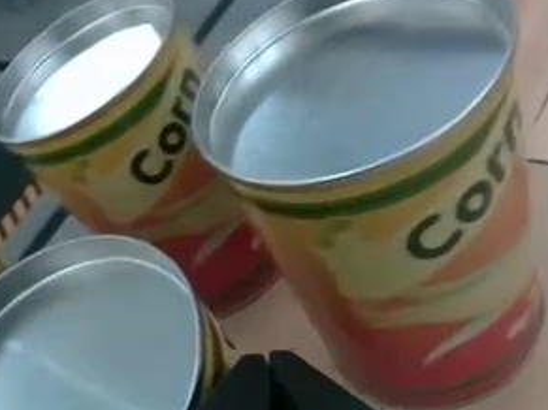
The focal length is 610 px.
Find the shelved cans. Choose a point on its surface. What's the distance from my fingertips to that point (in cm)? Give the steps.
Where the fingertips would meet: at (262, 379), depth ≈ 11.0 cm
Shelved cans: at (388, 192), depth ≈ 11.2 cm
Forward = object depth − fingertip depth = 11.2 − 11.0 = 0.2 cm
Right of the fingertips ≈ 2.3 cm
Down from the fingertips ≈ -3.4 cm
Total distance = √(forward² + right² + down²) = √(0.2² + 2.3² + (-3.4)²) = 4.1 cm
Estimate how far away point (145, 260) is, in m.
0.123
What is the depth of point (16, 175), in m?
2.040
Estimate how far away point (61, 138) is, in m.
0.168
